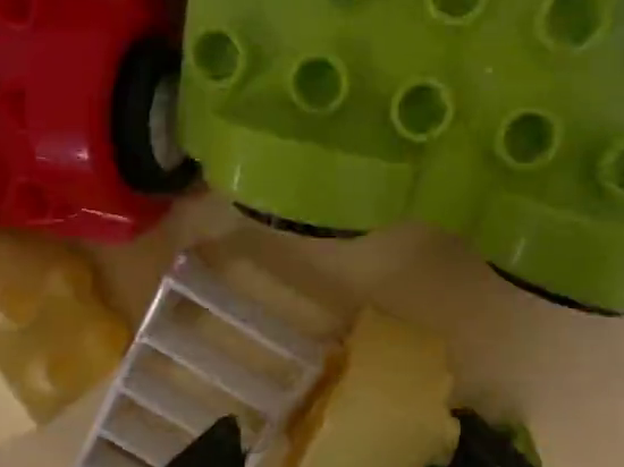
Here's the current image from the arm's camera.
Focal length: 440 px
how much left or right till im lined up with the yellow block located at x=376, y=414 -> 0.5 cm right
